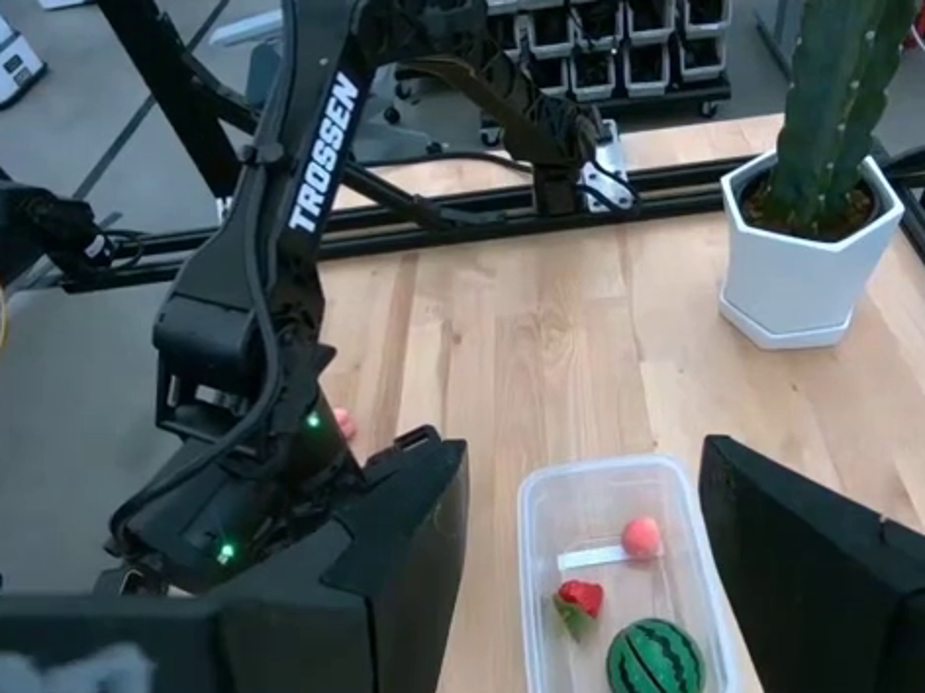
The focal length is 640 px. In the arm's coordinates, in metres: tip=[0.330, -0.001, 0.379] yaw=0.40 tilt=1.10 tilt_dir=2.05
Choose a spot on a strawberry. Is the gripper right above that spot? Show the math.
Strawberry: pixel (577, 605)
Going straight down, the gripper lands: below the picture
Gap right in the picture ≈ -0.029 m
Gap up in the picture ≈ 0.109 m
Picture right, in the arm's axes = (cos(yaw), sin(yaw)) = (cos(0.40), sin(0.40)) = (0.921, 0.389)
Picture up, in the arm's axes = (-sin(yaw), cos(yaw)) = (-0.389, 0.921)
Move = gap right * picture right + gap up * picture up = -0.029 * (0.921, 0.389) + 0.109 * (-0.389, 0.921) = (-0.069, 0.089) m
Goal = tip + move = (0.330, -0.001) + (-0.069, 0.089) = (0.261, 0.088) m
Length of the move = sqrt((-0.069)^2 + 0.089^2) = 0.113 m
Lined up (within 0.02 m)? 0.113 >= 0.02, so no
